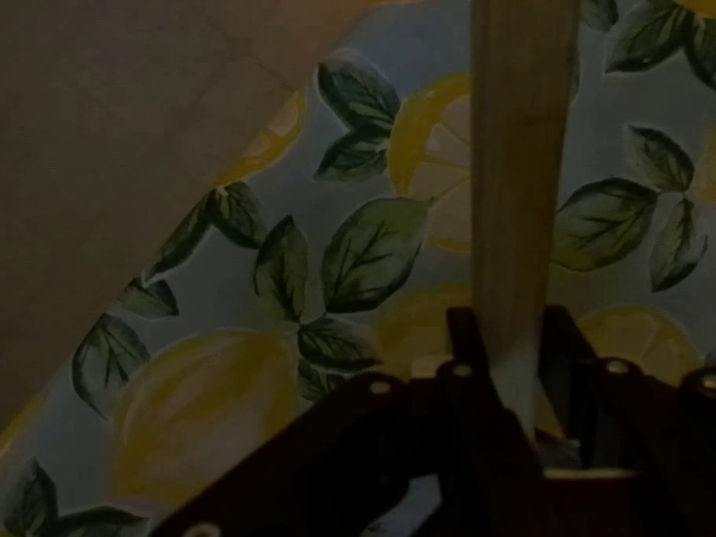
ok so the spot at pixel (136, 152) and the wooden spoon near (521, 144), which one is further away from the camera in this shot The spot at pixel (136, 152), I'd say.
what depth is the spot at pixel (262, 156) at
Give it in centimeters. 25.8 cm.
Which sits in front relative to the camera, the spot at pixel (409, 244) or the spot at pixel (38, 254)? I'd say the spot at pixel (409, 244).
please estimate depth for the spot at pixel (272, 421)
Give it in centimeters. I'd estimate 25.6 cm.
Estimate depth: the spot at pixel (102, 417). Give it in centimeters. Roughly 25.9 cm from the viewpoint.
